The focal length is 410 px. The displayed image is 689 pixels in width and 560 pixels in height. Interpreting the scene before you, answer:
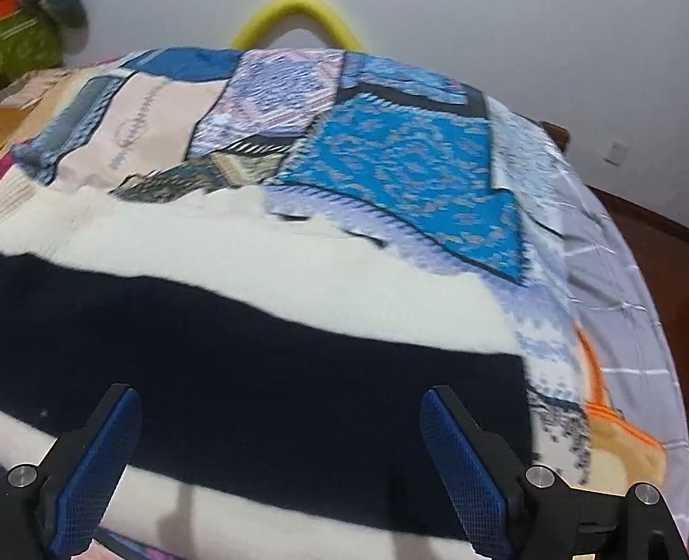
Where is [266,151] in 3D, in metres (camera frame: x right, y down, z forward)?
(-0.085, -0.144, 0.445)

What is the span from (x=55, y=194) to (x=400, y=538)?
1.141 feet

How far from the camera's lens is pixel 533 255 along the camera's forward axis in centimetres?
38.3

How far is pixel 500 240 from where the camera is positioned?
0.41m

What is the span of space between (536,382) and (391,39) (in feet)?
4.13

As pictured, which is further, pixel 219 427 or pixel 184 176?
pixel 184 176

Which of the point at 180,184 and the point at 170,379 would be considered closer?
the point at 170,379

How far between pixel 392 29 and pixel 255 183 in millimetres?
1114

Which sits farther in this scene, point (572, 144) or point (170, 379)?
point (572, 144)

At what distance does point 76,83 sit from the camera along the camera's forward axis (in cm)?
54.2

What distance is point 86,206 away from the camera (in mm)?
245

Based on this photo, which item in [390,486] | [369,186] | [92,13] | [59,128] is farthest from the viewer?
[92,13]

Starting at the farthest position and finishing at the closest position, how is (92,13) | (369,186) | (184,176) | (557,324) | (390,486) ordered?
(92,13)
(184,176)
(369,186)
(557,324)
(390,486)

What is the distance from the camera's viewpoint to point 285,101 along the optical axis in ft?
1.74

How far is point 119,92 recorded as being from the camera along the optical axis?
0.52 meters

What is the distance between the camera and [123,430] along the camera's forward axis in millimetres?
86

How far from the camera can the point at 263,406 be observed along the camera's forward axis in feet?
0.62

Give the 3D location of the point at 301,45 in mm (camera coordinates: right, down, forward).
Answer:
(-119, -799, 1247)

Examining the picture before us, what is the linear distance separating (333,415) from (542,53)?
1.45 meters

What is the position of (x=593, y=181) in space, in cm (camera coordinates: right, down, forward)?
(105.1, -40.3, 147.0)

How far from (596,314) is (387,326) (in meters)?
0.32

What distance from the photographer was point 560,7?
101.0 centimetres

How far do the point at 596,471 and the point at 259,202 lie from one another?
0.35 metres
